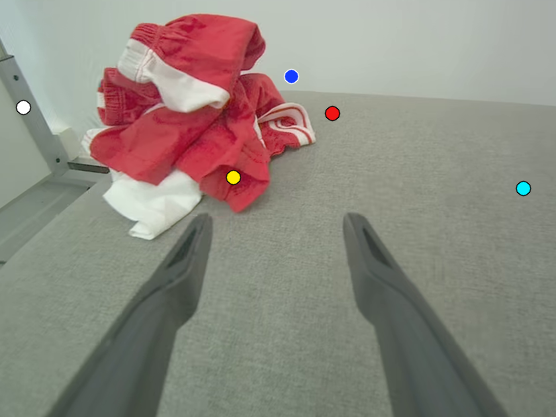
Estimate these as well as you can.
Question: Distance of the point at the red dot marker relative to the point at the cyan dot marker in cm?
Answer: 21.6 cm

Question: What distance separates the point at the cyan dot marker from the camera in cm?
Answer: 25.7 cm

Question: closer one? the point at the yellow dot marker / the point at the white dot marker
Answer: The point at the yellow dot marker

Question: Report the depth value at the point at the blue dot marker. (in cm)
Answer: 66.2 cm

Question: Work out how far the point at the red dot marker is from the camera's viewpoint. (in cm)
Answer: 39.9 cm

